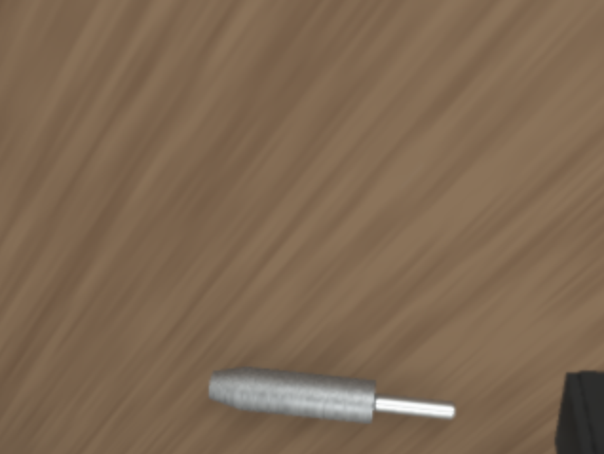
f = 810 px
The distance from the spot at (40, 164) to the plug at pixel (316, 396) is 0.071 m.
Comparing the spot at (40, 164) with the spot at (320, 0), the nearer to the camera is the spot at (320, 0).
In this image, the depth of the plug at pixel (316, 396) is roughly 0.173 m.
